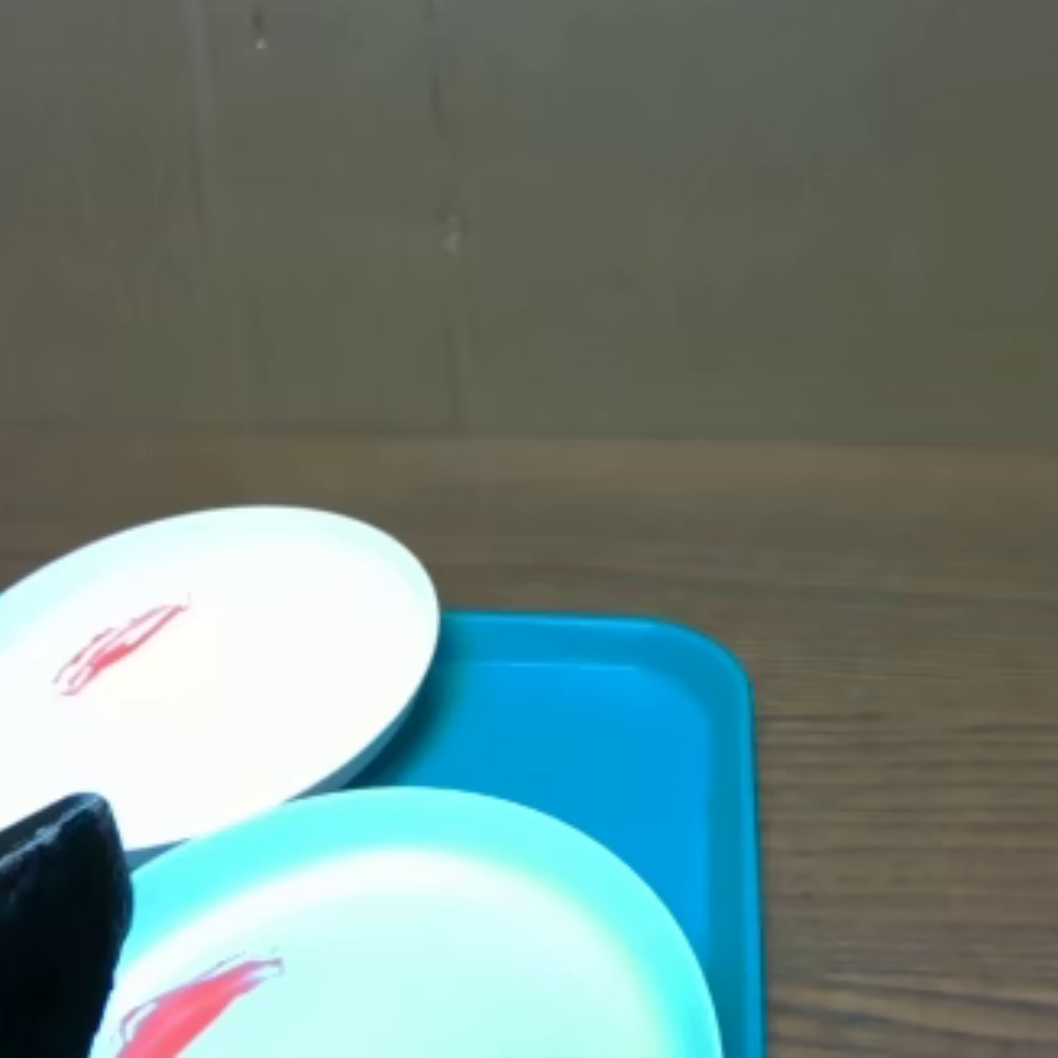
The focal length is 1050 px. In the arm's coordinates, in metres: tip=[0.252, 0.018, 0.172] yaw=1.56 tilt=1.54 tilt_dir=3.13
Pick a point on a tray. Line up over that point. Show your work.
Tray: pixel (584, 713)
Going straight down, the gripper lands: below the picture
Offset right in the picture ≈ -0.018 m
Offset up in the picture ≈ 0.243 m
Picture right, in the arm's axes = (cos(yaw), sin(yaw)) = (cos(1.56), sin(1.56)) = (0.011, 1.000)
Picture up, in the arm's axes = (-sin(yaw), cos(yaw)) = (-1.000, 0.011)
Move = offset right × picture right + offset up × picture up = -0.018 × (0.011, 1.000) + 0.243 × (-1.000, 0.011) = (-0.243, -0.015) m
New position = tip + move = (0.252, 0.018) + (-0.243, -0.015) = (0.009, 0.003) m
Distance to move = √((-0.243)² + (-0.015)²) = 0.243 m
Lined up before the move (within 0.02 m)? 0.243 ≥ 0.02, so no
